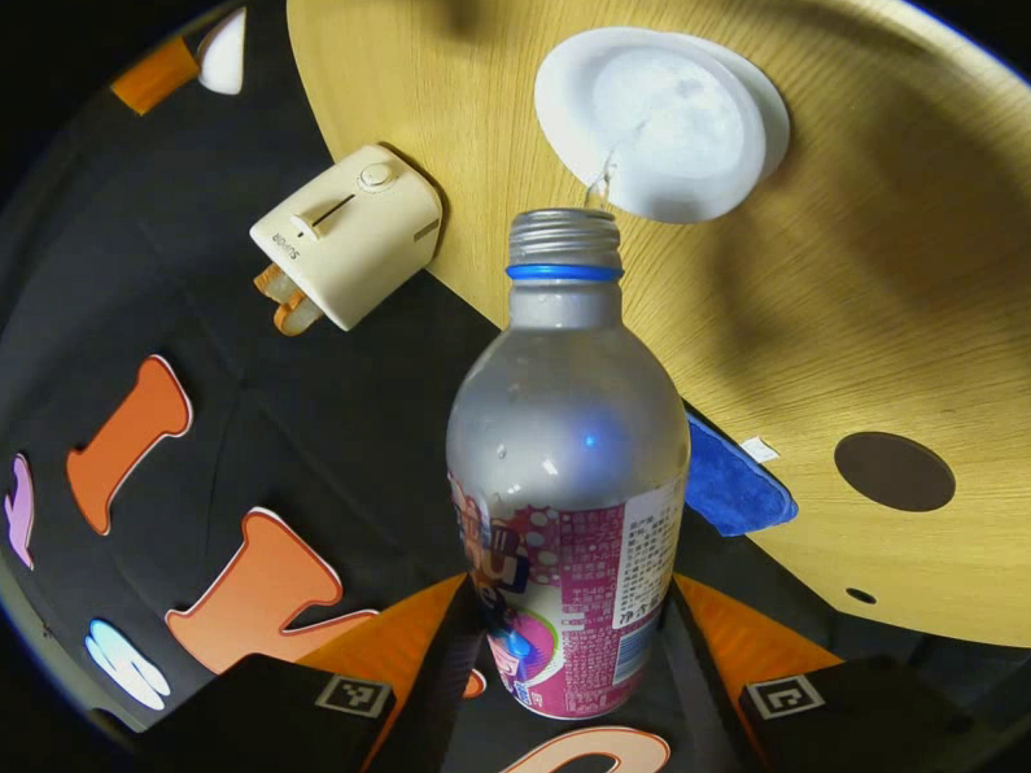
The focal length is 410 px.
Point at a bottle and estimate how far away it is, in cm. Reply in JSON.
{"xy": [566, 420], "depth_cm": 8.2}
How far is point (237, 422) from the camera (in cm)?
36.3
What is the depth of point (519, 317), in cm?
9.3
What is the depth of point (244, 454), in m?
0.355
